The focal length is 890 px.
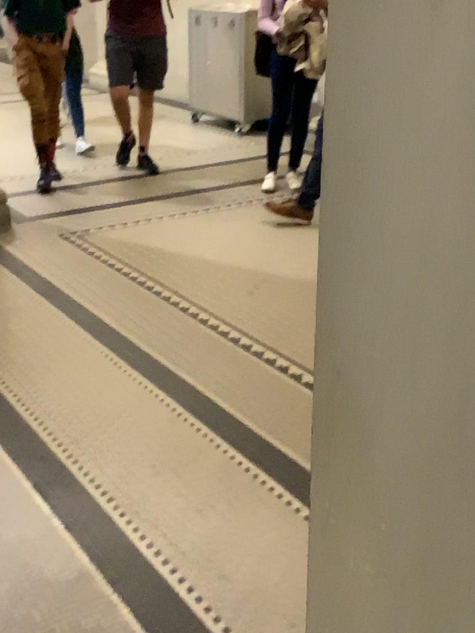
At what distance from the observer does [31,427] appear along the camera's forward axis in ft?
9.52

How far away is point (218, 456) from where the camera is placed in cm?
274

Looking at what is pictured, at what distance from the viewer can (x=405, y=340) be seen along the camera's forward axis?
0.96 m

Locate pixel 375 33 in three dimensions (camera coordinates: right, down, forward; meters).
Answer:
(0.14, -0.29, 0.90)

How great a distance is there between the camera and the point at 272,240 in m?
4.75

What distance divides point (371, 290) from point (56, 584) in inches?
59.2

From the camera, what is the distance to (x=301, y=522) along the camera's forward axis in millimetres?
2457

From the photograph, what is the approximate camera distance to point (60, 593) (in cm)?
215

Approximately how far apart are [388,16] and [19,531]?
74.1 inches

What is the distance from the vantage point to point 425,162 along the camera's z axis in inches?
34.8

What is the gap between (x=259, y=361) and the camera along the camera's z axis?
3382 millimetres

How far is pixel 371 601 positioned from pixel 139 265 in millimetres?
3390

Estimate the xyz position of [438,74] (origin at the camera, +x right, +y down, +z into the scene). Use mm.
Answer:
(190, -229, 846)

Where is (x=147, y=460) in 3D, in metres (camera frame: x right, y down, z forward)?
(-0.27, 0.44, 2.72)

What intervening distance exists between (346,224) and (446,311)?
0.16 metres

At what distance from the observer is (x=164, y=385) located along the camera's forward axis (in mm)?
3188
